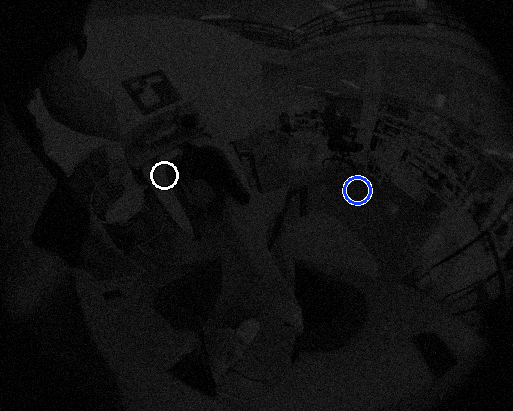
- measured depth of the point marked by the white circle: 10.2 centimetres
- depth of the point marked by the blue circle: 133.5 centimetres
